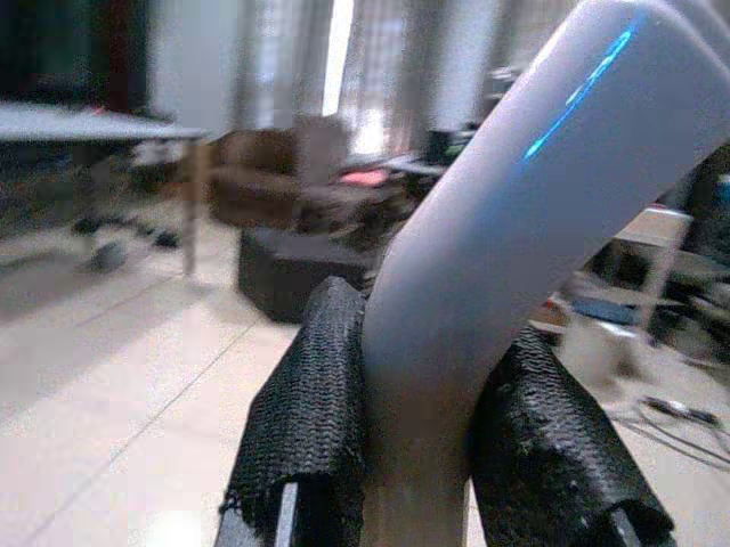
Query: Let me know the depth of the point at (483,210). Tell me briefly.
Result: Roughly 6.2 cm.
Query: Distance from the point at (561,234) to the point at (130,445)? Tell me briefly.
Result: Best guess: 123.1 cm.
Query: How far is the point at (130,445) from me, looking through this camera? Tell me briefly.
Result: Roughly 107.2 cm.
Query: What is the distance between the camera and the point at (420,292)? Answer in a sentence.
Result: It's about 6.4 cm away.
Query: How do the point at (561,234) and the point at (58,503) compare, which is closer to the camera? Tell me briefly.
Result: The point at (561,234), by the look of it.
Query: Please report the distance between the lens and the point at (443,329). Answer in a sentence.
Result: That's 6.4 cm.
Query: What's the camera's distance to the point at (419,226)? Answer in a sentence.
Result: That's 6.8 cm.
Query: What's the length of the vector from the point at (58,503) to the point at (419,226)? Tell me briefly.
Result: Best guess: 114.8 cm.
